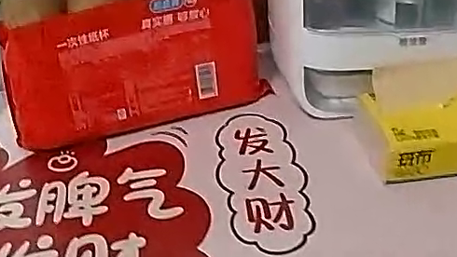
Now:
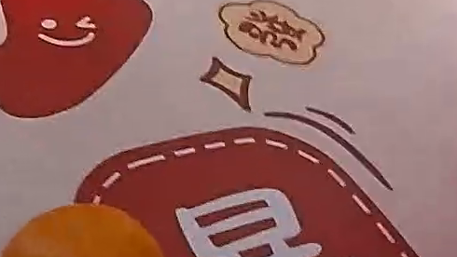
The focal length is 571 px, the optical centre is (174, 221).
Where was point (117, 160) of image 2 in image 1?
out of view
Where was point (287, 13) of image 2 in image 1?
out of view
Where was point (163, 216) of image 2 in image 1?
out of view
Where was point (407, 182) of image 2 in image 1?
out of view
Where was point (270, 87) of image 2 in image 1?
out of view
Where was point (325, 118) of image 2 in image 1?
out of view
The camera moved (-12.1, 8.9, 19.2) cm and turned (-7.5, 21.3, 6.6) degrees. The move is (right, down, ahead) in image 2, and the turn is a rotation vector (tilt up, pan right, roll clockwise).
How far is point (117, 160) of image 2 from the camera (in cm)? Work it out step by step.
Match in image 1: out of view, so can't triangulate
Estimated depth ≈ 18.5 cm
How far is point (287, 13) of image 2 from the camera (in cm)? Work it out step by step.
Match in image 1: out of view, so can't triangulate
Estimated depth ≈ 26.2 cm
